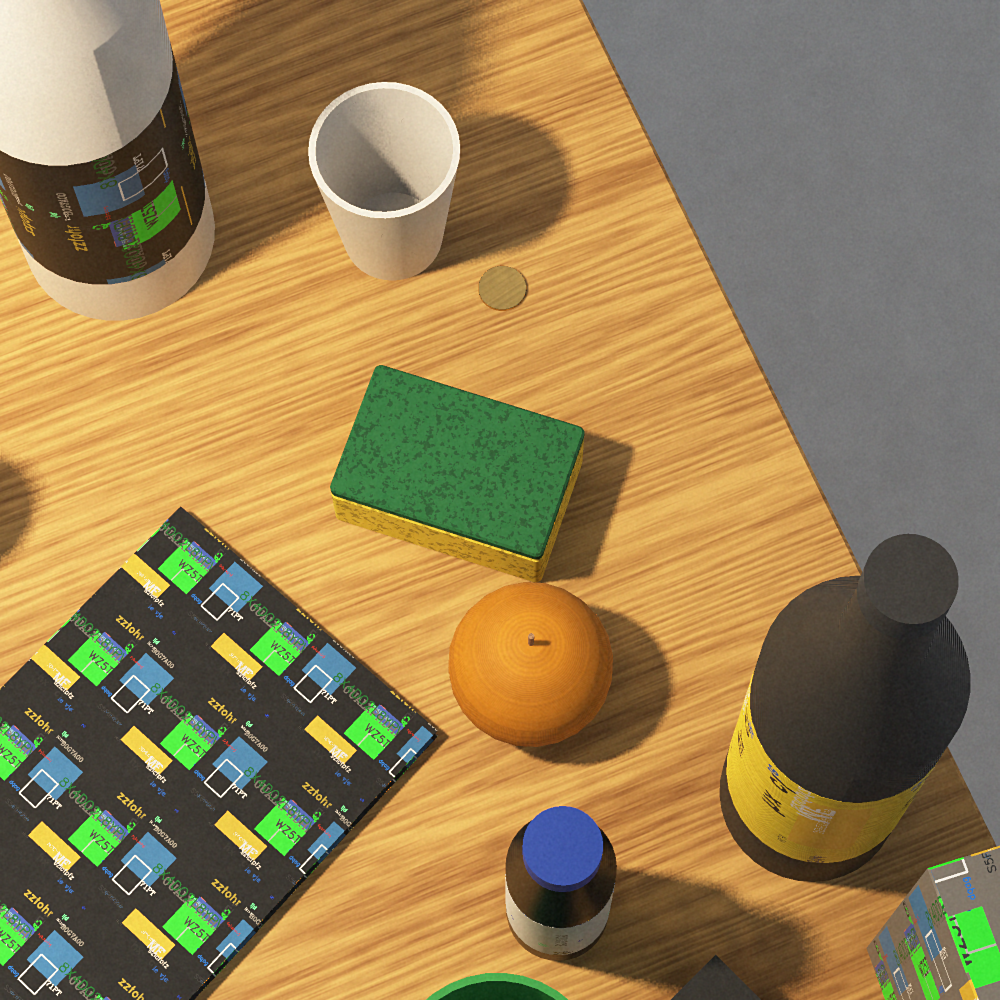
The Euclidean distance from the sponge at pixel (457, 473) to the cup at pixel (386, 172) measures 6.2 in.
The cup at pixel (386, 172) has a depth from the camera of 46.1 in.
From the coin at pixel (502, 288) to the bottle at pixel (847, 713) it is 14.0 in.
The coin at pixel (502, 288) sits 46.2 in from the camera.
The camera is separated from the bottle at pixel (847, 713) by 34.8 in.
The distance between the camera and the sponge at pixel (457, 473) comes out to 43.4 in.
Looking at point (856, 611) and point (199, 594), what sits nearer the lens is point (856, 611).
